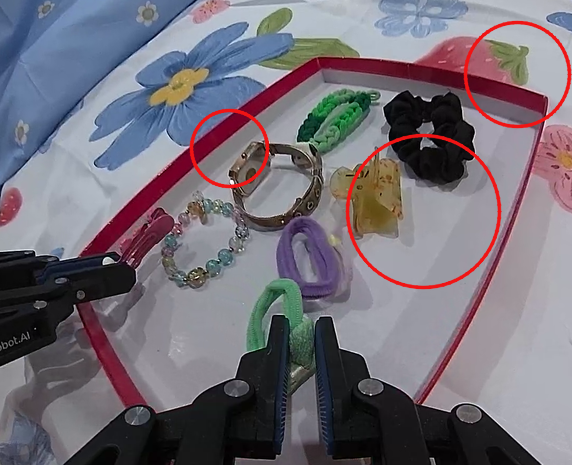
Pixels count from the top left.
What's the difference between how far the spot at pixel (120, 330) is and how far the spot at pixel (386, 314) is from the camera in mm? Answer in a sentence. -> Behind the spot at pixel (386, 314), at a greater camera distance, sits the spot at pixel (120, 330), by 40 mm.
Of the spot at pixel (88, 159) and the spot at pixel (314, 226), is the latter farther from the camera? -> nope
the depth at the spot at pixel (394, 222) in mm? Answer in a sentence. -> The range from the camera to the spot at pixel (394, 222) is 161 mm.
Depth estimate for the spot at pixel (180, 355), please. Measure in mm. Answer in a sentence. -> The spot at pixel (180, 355) has a depth from the camera of 155 mm.
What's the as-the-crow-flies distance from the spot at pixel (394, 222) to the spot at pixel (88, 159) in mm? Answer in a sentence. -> From the spot at pixel (394, 222) to the spot at pixel (88, 159) it is 350 mm.
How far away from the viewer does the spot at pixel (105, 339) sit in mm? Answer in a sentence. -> By my estimate, the spot at pixel (105, 339) is 162 mm from the camera.
